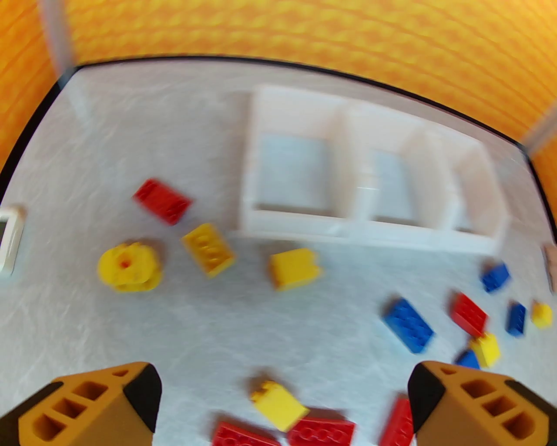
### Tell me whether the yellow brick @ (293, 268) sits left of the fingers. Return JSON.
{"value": false}

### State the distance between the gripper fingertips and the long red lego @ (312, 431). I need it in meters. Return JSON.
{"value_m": 0.200}

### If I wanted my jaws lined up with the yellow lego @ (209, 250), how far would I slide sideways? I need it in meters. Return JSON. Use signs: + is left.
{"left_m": 0.053}

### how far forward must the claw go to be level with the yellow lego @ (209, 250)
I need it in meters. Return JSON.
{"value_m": 0.189}

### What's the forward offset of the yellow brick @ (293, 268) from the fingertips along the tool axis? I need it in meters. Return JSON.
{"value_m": 0.175}

